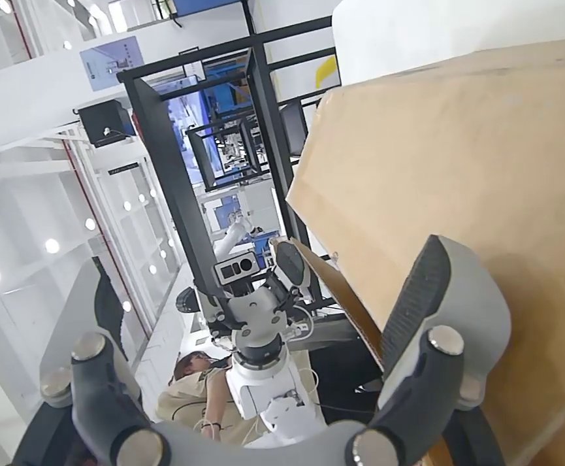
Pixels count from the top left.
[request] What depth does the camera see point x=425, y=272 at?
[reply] The camera is 9.2 cm from point x=425, y=272.
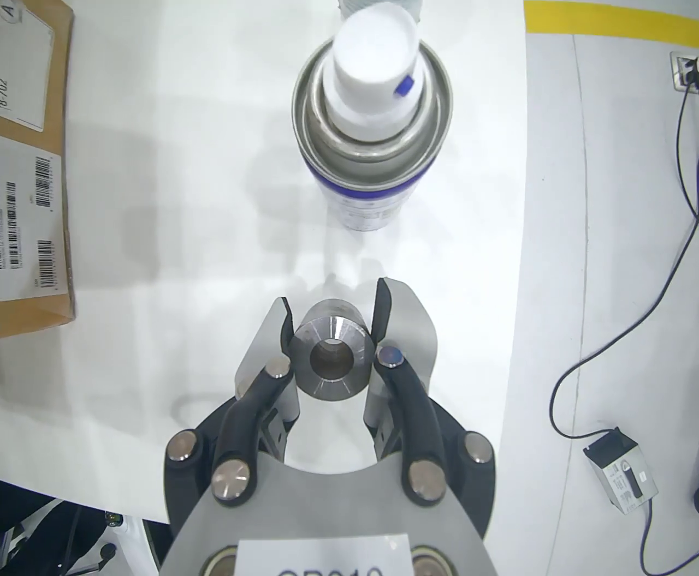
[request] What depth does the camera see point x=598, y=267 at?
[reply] The camera is 66.3 cm from point x=598, y=267.
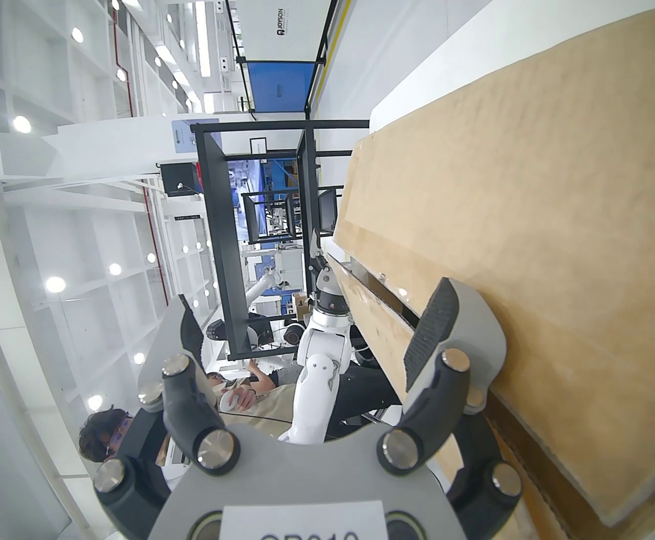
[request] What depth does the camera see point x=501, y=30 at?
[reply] The camera is 24.3 cm from point x=501, y=30.
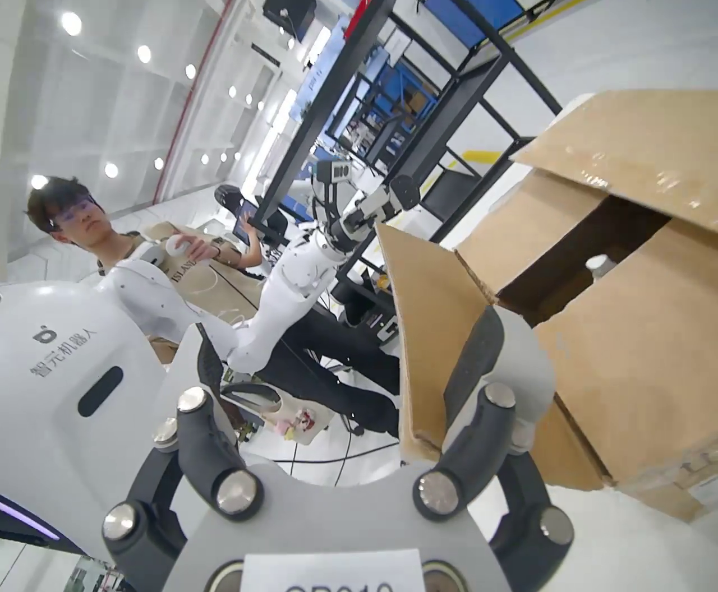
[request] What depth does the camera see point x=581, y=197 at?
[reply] The camera is 24.5 cm from point x=581, y=197.
